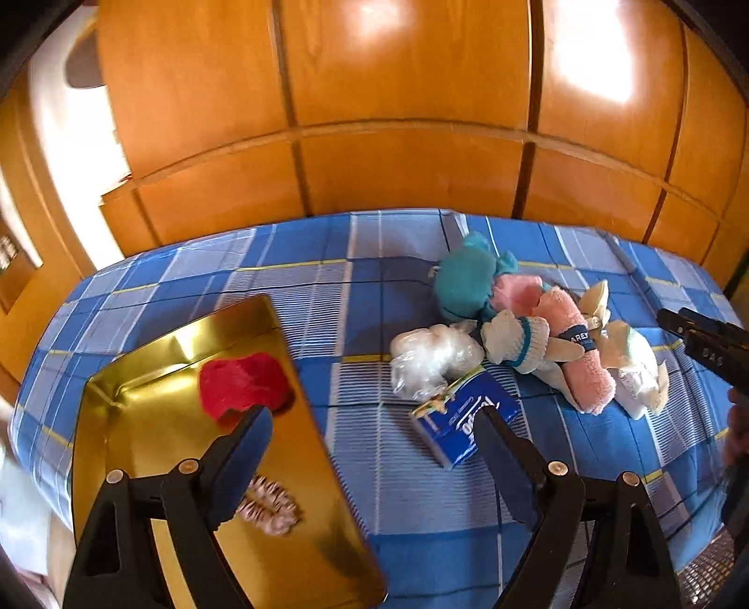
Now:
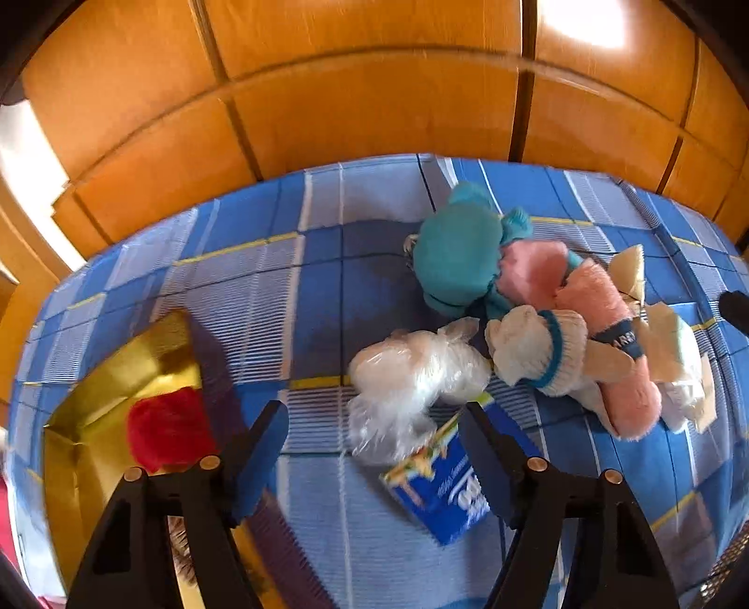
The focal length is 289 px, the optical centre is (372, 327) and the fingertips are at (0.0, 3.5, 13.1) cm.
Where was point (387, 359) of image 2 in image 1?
[417, 337]
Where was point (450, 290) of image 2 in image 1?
[458, 303]
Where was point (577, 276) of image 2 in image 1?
[546, 296]
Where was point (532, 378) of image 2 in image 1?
[510, 359]
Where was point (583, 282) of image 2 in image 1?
[550, 300]
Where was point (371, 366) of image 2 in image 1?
[407, 341]
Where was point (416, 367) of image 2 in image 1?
[435, 343]
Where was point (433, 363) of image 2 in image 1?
[446, 341]
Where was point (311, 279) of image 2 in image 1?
[358, 292]
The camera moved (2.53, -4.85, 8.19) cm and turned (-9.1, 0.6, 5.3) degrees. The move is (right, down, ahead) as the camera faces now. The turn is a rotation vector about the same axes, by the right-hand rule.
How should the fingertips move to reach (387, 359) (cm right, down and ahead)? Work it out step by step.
Match in image 1: (417, 337)
Lens distortion: small
Without the rotation = (417, 337) rotated by (9.1, -0.6, -5.3) degrees = (413, 287)
Parallax in y = 287 − 359 = -72 px
Pixels from centre = 287 − 327 = -40 px
Depth = (focal length × move down − pixels from centre × move ahead) ÷ parallax = (289 × (-4.85) − (-40) × 8.19) ÷ (-72) = (-1401.65 − (-327.6)) ÷ (-72) = -1074.05 ÷ (-72) = 14.9 cm
Right of the camera = (x − centre x) × depth ÷ focal length = (387 − 372) × 14.9 ÷ 289 = 0.8 cm
Down from the camera = (y − centre y) × depth ÷ focal length = (359 − 327) × 14.9 ÷ 289 = 1.6 cm
From the fingertips = (right, down, depth) − fingertips = (0.8, 1.6, 14.9) − (0.0, 3.5, 13.1) = (0.8, -1.9, 1.8) cm
Between the fingers? no
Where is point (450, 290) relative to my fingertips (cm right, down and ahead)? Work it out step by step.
Match in image 1: (458, 303)
Lens distortion: small
Without the rotation = (458, 303) rotated by (9.1, -0.6, -5.3) degrees = (452, 248)
Parallax in y = 248 − 290 = -42 px
Pixels from centre = 248 − 327 = -79 px
Depth = (focal length × move down − pixels from centre × move ahead) ÷ parallax = (289 × (-4.85) − (-79) × 8.19) ÷ (-42) = (-1401.65 − (-647.01)) ÷ (-42) = -754.64 ÷ (-42) = 18.0 cm
Right of the camera ≈ 5.0 cm
Down from the camera ≈ -2.4 cm
From the fingertips = (right, down, depth) − fingertips = (5.0, -2.4, 18.0) − (0.0, 3.5, 13.1) = (5.0, -5.9, 4.9) cm
Between the fingers? no
